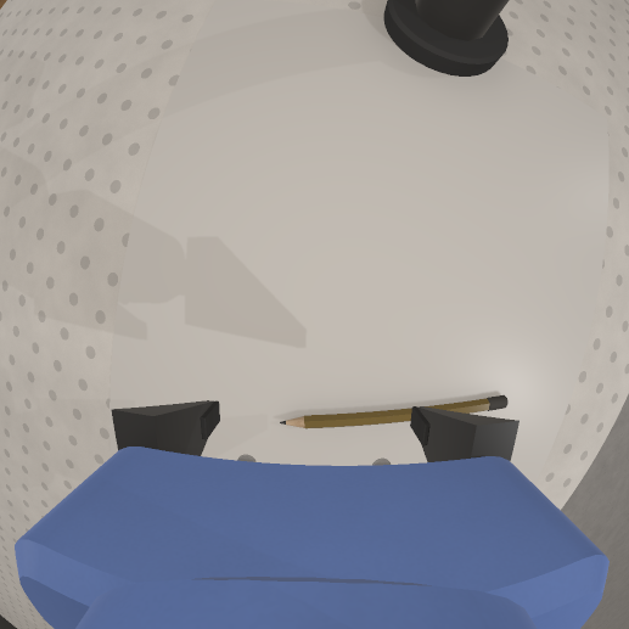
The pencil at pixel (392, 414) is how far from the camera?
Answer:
19.1 cm
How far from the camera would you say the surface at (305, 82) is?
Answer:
17.6 cm
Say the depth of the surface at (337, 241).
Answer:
18.8 cm
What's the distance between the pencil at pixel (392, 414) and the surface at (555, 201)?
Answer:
18.3 cm
